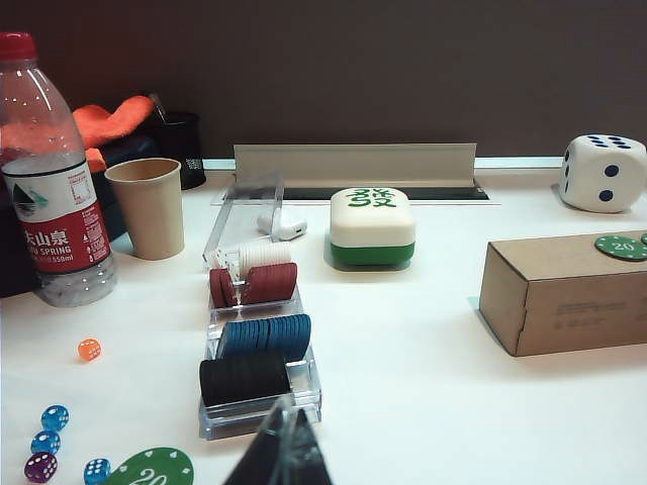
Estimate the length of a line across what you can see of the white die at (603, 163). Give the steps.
Physical size ≈ 10.2 cm
Edges: (603, 134), (603, 211)
Size in pixels = 211 - 134 = 77 px
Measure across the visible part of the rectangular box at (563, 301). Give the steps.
Physical size ≈ 8.8 cm
Edges: (559, 237), (567, 349)
Size in pixels = sqrt((567 - 559)^2 + (349 - 237)^2) = 112 px
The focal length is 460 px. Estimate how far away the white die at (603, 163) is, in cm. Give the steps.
Depth = focal length * physical size / size in pixels = 460 * 10.2 / 77 = 60.9 cm
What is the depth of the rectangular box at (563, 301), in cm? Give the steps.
Depth = focal length * physical size / size in pixels = 460 * 8.8 / 112 = 36.1 cm
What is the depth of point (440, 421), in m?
0.30
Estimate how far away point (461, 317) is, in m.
0.40
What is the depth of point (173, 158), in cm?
68.0
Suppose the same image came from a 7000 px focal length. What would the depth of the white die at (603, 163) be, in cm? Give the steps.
Depth = focal length * physical size / size in pixels = 7000 * 10.2 / 77 = 927.3 cm
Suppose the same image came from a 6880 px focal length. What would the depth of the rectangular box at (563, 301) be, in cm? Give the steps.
Depth = focal length * physical size / size in pixels = 6880 * 8.8 / 112 = 540.6 cm
